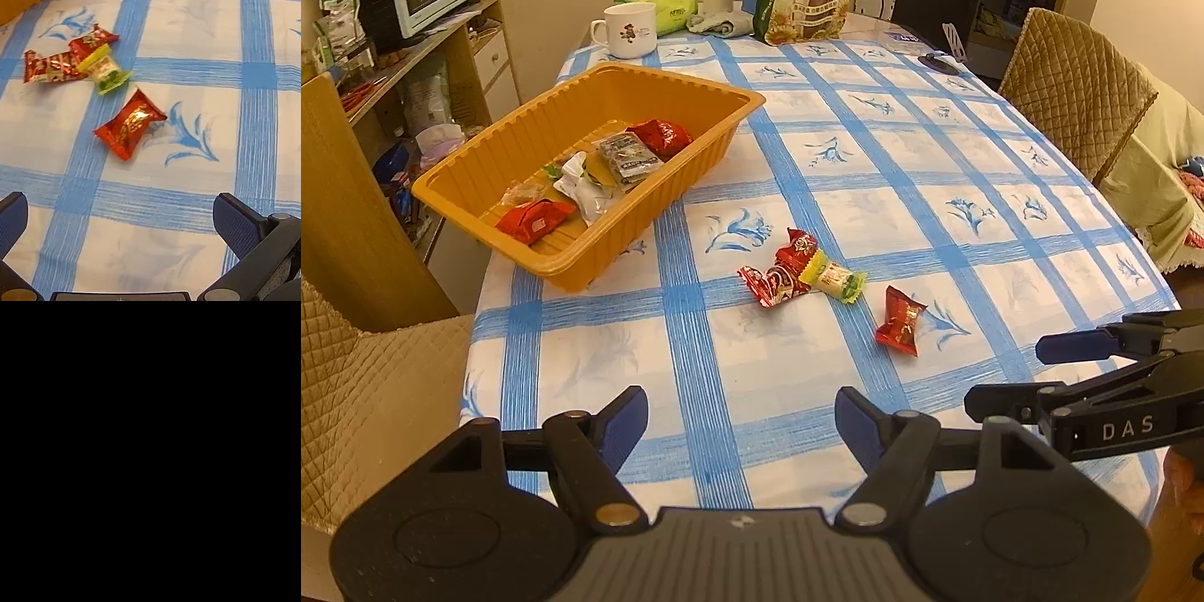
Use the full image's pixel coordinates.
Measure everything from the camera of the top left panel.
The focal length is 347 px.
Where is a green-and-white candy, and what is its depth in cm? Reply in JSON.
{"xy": [104, 69], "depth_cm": 28.0}
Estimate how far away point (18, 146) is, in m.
0.271
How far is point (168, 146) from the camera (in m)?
0.242
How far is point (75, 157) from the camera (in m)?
0.253
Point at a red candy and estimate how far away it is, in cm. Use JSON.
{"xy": [130, 123], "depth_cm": 23.8}
